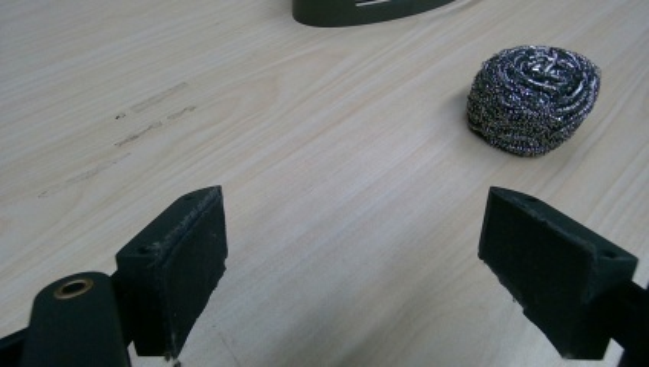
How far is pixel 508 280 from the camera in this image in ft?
0.284

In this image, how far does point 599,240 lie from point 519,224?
17 millimetres

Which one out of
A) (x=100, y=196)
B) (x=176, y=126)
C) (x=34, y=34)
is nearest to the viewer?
(x=100, y=196)

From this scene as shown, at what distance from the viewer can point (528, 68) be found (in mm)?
165

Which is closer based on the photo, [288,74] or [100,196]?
[100,196]

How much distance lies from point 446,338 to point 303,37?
22.7 cm

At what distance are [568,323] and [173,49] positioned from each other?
0.928 ft

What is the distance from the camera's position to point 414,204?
168mm

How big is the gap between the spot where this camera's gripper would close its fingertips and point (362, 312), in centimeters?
5.3

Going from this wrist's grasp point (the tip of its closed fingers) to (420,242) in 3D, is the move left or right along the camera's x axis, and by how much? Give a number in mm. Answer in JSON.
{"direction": "right", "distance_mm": 35}

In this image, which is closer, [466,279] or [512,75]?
[466,279]

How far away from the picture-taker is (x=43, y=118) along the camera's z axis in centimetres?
21.3

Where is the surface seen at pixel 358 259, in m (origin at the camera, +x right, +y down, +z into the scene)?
(0.016, 0.034, 0.152)

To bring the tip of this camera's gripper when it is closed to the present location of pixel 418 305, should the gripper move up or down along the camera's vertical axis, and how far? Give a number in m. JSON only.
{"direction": "down", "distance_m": 0.044}

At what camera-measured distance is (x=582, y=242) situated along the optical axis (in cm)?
6.7

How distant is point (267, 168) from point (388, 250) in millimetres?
78

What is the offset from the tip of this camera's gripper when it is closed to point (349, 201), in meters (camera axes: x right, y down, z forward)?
(0.003, 0.001, 0.057)

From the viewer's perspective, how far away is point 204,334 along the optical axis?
13.5 centimetres

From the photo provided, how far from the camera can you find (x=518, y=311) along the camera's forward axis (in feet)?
0.448

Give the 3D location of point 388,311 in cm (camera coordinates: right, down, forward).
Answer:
(2.6, 5.3, 13.8)

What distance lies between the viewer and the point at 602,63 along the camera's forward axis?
0.231 metres

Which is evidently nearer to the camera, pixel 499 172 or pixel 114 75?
pixel 499 172

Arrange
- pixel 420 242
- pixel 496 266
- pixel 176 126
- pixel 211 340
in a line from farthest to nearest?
pixel 176 126 → pixel 420 242 → pixel 211 340 → pixel 496 266

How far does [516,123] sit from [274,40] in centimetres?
18.2

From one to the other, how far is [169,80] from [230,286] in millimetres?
161

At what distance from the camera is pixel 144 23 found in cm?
27.7

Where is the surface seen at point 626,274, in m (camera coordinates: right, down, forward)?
(0.058, 0.017, 0.063)
